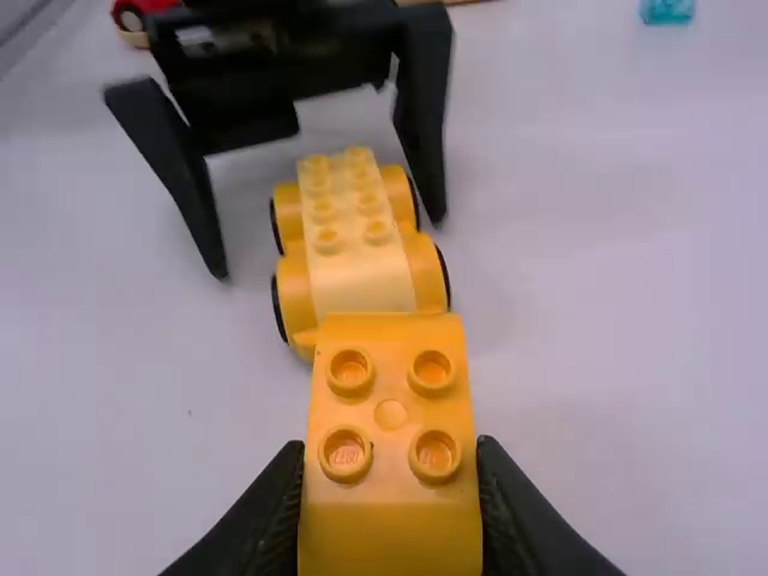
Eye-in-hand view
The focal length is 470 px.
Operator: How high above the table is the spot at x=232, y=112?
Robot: 1.8 inches
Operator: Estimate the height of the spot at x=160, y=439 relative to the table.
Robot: 0.0 inches
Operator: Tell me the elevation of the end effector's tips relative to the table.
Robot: 1.9 inches
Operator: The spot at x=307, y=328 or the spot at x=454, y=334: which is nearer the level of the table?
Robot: the spot at x=307, y=328
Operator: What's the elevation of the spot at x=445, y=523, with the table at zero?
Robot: 2.2 inches
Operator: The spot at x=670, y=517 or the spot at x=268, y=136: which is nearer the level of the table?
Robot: the spot at x=670, y=517
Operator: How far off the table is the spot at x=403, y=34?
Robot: 2.9 inches
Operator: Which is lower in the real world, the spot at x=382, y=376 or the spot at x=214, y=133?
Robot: the spot at x=214, y=133
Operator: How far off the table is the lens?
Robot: 5.5 inches
